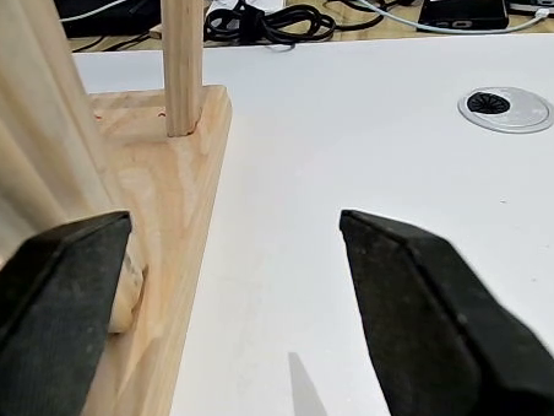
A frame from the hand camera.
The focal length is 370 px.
Looking at the point at (x=330, y=87) and the point at (x=90, y=264), the camera sits closer to the point at (x=90, y=264).
Looking at the point at (x=288, y=11) and the point at (x=229, y=129), the camera sits closer to the point at (x=229, y=129).
Looking at the point at (x=460, y=266) and the point at (x=439, y=128), the camera sits closer to the point at (x=460, y=266).
The point at (x=439, y=84) appears at a camera distance of 0.308 m.
Straight-line distance, the point at (x=229, y=129) to the point at (x=439, y=128): 0.149 m.
